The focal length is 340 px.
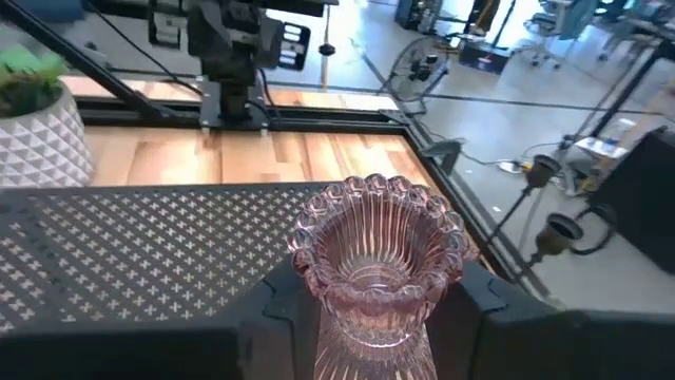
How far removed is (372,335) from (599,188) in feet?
8.556

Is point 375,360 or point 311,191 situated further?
point 311,191

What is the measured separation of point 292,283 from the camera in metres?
0.072

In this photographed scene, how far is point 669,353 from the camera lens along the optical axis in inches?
1.40

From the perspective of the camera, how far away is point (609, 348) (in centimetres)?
3.7

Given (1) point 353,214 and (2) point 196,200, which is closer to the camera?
(1) point 353,214

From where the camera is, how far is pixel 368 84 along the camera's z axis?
10.076ft

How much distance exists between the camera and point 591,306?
5.250ft

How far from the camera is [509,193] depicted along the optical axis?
2.193 meters

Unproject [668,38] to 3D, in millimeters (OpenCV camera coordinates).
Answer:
(2027, -934, 2065)

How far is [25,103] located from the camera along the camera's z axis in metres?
0.387

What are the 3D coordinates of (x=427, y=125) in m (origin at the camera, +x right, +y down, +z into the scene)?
(0.744, -0.537, 2.726)

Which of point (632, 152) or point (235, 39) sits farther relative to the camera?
point (632, 152)

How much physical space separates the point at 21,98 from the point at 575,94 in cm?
488.9

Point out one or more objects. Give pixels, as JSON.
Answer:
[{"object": "pinkish ribbed glass holder", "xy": [375, 263]}]

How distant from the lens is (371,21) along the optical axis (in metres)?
4.727

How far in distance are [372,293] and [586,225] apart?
2466 mm

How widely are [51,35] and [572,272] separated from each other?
2.164m
